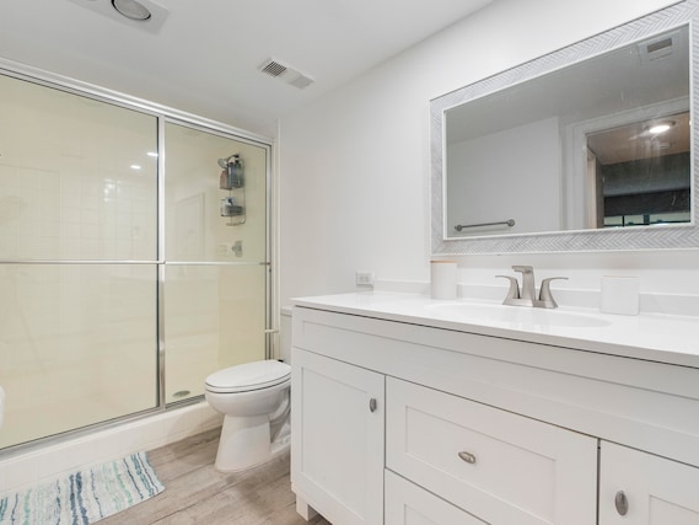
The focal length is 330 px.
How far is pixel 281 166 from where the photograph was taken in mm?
2501

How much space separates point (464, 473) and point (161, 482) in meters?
1.52

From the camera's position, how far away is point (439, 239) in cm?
158

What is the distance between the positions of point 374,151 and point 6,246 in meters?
1.97

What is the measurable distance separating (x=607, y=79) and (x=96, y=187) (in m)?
2.62

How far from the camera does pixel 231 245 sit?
2583 mm

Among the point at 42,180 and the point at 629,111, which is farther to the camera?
the point at 42,180

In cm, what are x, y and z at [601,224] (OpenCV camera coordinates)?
(88, -13, 118)

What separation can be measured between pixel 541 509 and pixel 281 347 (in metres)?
2.01

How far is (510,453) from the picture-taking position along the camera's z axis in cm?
81

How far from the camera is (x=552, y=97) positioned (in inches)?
51.1

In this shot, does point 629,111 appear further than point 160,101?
No

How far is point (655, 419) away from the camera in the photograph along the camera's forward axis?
64 cm

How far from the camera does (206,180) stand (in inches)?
97.9

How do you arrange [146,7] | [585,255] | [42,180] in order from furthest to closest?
[42,180], [146,7], [585,255]

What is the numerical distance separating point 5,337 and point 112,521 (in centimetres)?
111

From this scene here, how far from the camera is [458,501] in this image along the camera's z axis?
35.5 inches

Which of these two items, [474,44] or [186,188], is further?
[186,188]

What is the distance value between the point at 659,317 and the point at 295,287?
1.91m

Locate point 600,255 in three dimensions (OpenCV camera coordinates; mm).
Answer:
(874, -26, 1176)

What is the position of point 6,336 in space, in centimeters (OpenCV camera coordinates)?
(-178, 38, 171)

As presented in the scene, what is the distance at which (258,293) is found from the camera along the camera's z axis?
2.65 m

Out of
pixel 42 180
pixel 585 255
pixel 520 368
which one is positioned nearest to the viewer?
pixel 520 368
